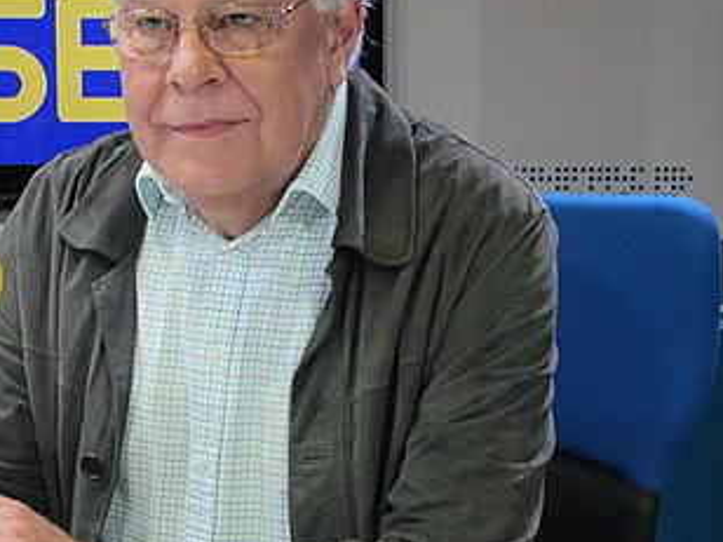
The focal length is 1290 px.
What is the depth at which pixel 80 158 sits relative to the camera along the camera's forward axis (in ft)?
4.72

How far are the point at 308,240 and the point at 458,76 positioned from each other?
199 cm

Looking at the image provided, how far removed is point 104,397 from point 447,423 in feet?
1.17

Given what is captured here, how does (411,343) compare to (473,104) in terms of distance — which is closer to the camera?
(411,343)

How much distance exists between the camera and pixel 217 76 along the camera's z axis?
1.22 metres

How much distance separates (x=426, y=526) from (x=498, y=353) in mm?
180

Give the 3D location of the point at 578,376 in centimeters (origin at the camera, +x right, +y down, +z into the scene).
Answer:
(26, 13, 153)

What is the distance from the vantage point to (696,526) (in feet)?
9.83

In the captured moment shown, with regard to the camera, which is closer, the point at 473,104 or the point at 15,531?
the point at 15,531

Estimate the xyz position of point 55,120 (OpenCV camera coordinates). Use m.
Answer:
(-0.73, -0.36, 3.05)

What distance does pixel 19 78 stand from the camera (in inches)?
119

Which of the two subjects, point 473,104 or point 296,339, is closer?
point 296,339

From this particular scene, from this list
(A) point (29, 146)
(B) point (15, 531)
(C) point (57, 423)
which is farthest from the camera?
(A) point (29, 146)

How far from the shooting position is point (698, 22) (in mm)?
3313

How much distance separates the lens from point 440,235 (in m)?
1.26

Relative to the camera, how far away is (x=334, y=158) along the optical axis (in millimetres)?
1325

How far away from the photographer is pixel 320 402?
124 centimetres

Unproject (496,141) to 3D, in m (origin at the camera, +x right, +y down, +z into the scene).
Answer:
(0.34, -0.33, 3.27)

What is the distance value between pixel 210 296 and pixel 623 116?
2.19 meters

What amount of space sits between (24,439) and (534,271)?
0.55 metres

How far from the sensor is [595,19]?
10.7 ft

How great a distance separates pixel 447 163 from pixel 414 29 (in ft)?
6.37

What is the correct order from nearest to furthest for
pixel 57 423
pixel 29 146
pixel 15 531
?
1. pixel 15 531
2. pixel 57 423
3. pixel 29 146
